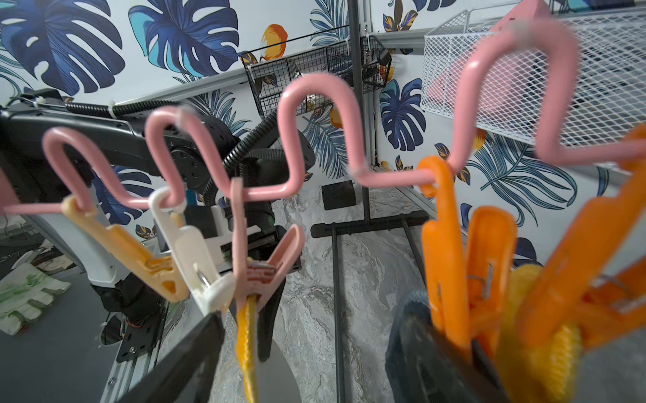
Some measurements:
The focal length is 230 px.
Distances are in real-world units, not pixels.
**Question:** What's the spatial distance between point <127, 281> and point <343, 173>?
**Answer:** 72.2cm

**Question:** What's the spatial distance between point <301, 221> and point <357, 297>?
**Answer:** 28.9cm

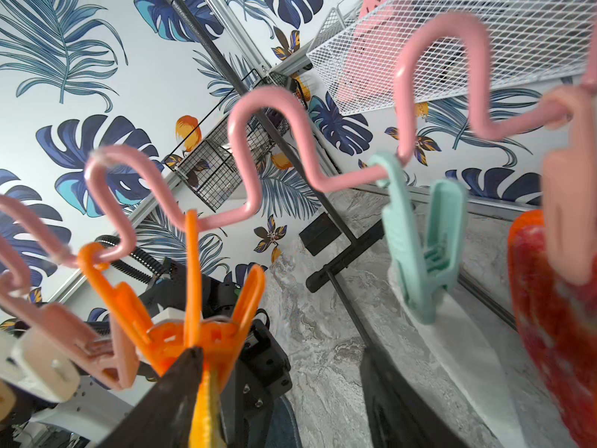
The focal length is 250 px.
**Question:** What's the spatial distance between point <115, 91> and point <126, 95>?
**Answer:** 2.3cm

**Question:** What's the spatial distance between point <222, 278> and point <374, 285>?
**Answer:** 49.4cm

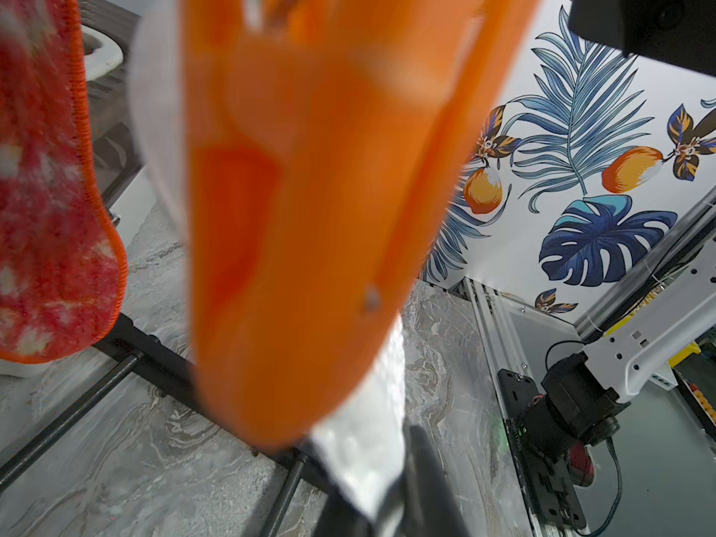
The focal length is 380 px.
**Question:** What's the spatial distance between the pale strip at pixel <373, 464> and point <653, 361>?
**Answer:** 48.4cm

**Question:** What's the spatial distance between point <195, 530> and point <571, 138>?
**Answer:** 67.1cm

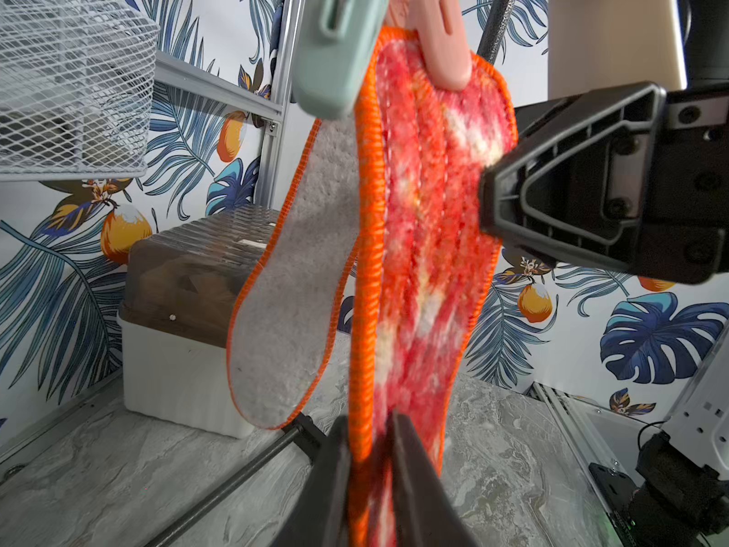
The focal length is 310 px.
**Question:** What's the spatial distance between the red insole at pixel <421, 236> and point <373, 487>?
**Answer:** 6.2cm

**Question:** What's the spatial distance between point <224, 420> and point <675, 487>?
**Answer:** 56.9cm

